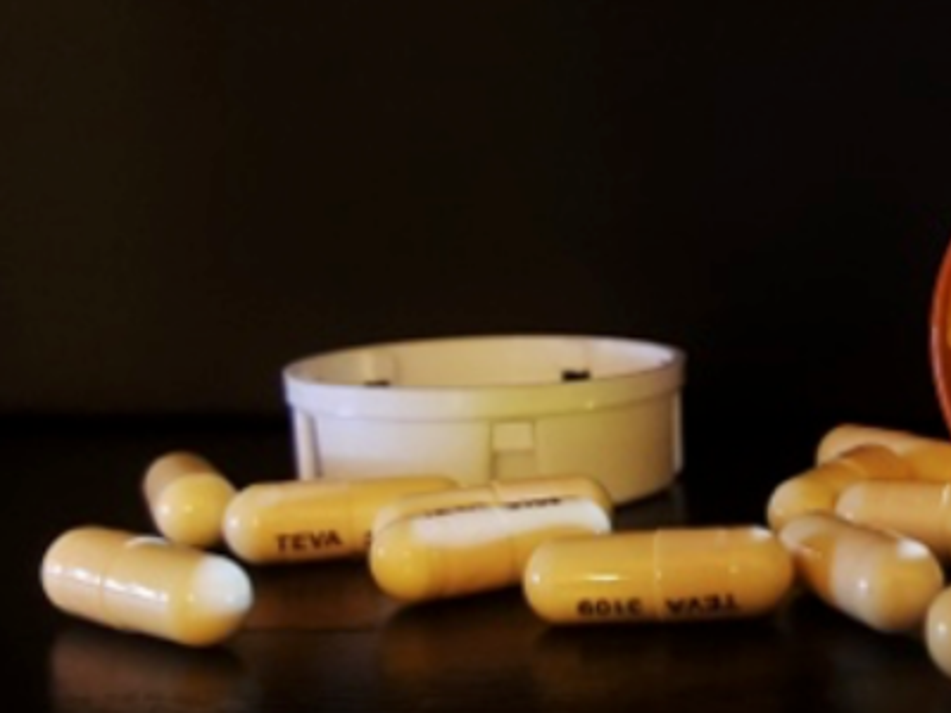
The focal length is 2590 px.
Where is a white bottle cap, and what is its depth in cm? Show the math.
Location: (493, 412)
Opposite edges: (288, 402), (678, 412)
Apparent size = √((678 − 288)² + (412 − 402)²) = 390 px
True size ≈ 3.7 cm
Distance from the camera = focal length × true size / apparent size = 2590 × 3.7 / 390 = 24.6 cm
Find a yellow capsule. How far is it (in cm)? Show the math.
Location: (659, 576)
Opposite edges: (524, 583), (792, 569)
Apparent size = √((792 − 524)² + (583 − 569)²) = 268 px
True size ≈ 2.2 cm
Distance from the camera = focal length × true size / apparent size = 2590 × 2.2 / 268 = 21.3 cm
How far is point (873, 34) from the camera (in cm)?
28.7
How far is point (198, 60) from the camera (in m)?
0.294
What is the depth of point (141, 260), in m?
0.298
